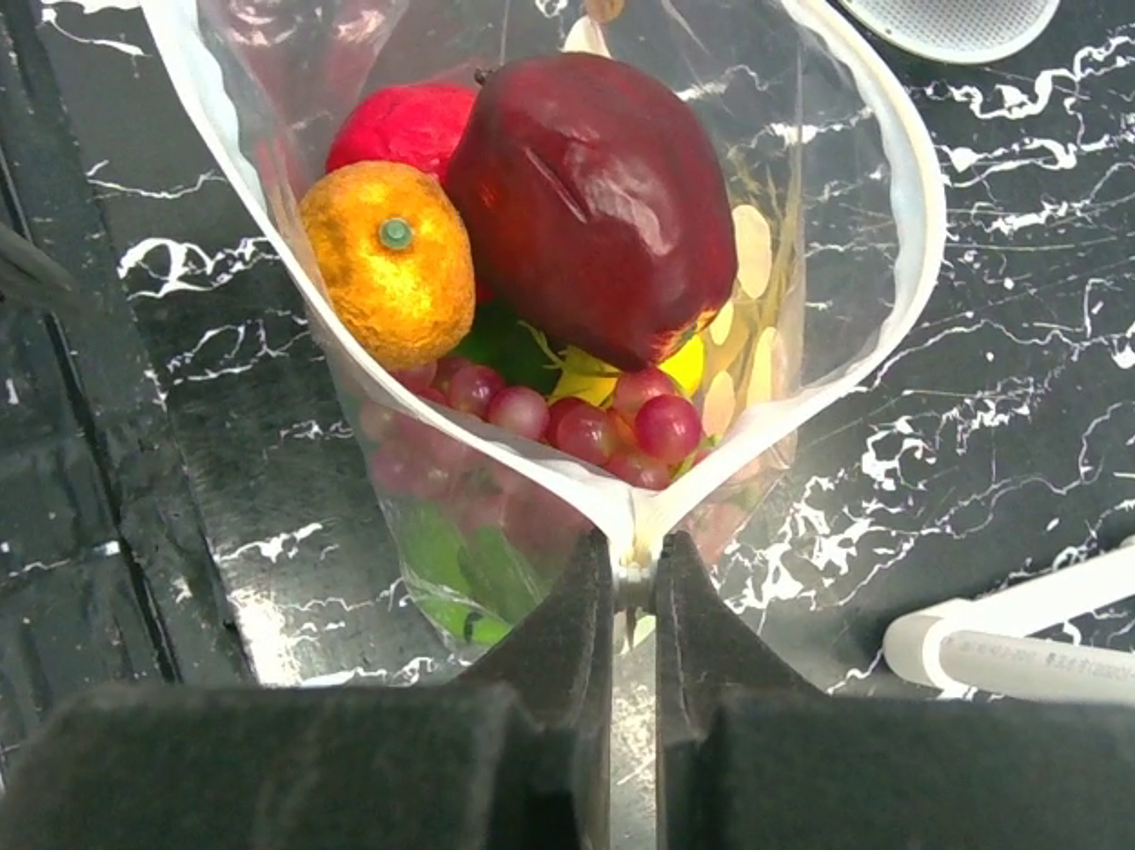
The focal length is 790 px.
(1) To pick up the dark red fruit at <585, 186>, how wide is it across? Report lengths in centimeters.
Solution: approximately 7.8 cm
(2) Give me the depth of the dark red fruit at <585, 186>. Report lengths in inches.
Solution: approximately 7.5 in
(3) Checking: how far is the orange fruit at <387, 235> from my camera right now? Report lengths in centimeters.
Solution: approximately 18.3 cm
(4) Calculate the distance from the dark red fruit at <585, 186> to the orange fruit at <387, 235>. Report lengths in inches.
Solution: approximately 1.9 in
